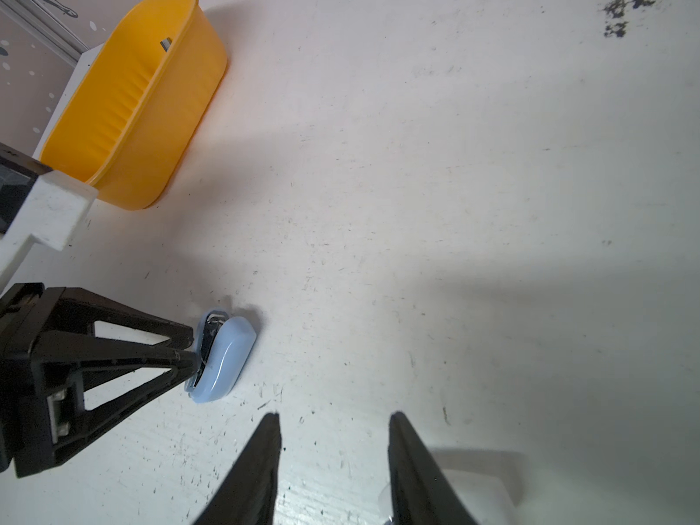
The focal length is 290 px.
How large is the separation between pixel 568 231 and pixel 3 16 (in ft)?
3.07

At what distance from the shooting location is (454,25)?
0.25m

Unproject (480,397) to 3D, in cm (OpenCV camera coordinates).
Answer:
(7.0, 6.8, 16.5)

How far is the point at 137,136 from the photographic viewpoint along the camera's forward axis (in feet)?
0.90

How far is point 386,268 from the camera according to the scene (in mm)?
205

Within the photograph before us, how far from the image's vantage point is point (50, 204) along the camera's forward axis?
127mm

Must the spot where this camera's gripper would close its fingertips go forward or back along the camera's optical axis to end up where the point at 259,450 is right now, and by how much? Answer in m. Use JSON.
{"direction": "back", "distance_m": 0.020}

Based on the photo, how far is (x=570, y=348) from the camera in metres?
0.16

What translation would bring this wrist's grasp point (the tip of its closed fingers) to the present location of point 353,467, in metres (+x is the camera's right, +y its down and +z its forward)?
(0.008, 0.063, 0.081)

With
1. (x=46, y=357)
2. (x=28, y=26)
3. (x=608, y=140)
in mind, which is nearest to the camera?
(x=46, y=357)

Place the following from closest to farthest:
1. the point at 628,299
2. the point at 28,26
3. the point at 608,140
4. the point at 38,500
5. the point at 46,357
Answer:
1. the point at 46,357
2. the point at 628,299
3. the point at 608,140
4. the point at 38,500
5. the point at 28,26

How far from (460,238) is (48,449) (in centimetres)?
24.8

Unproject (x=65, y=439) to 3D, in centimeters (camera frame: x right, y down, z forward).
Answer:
(-14.7, 8.5, 14.5)

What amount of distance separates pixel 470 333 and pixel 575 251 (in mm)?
70

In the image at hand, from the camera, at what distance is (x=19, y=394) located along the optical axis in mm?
128

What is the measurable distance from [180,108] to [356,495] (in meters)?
0.36

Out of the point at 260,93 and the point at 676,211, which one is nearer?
the point at 676,211

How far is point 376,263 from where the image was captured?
8.20 inches

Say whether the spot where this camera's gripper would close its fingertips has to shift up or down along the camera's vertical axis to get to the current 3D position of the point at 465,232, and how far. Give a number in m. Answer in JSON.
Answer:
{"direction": "up", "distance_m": 0.067}

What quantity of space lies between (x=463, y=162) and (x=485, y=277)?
0.08m

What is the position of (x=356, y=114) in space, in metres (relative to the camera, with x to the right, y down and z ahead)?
(0.005, -0.121, 0.256)

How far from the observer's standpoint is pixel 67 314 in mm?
170

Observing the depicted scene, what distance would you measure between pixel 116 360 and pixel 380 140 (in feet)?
0.74

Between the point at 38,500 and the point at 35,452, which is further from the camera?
the point at 38,500

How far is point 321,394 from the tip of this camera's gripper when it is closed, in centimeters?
10.5

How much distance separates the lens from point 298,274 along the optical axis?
0.23 m

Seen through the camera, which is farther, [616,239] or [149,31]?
[149,31]
